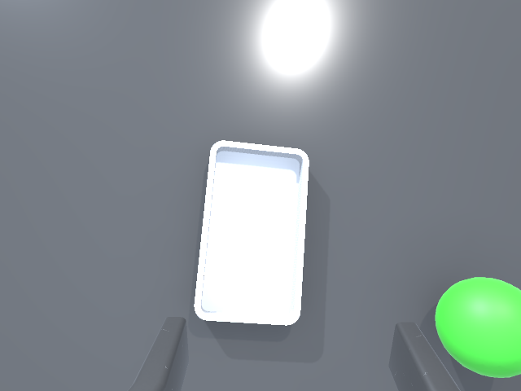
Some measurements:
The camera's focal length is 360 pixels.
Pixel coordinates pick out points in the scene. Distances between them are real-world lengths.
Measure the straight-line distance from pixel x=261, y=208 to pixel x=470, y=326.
10.4cm.
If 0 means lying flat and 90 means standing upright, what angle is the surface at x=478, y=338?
50°.
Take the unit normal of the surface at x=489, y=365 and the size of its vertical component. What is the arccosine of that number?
53°.
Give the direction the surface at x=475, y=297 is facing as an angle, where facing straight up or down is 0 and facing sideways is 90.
62°.
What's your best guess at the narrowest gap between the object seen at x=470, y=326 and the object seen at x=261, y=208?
6.4cm.
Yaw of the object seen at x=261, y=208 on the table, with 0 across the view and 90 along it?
86°.
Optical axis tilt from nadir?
11°.
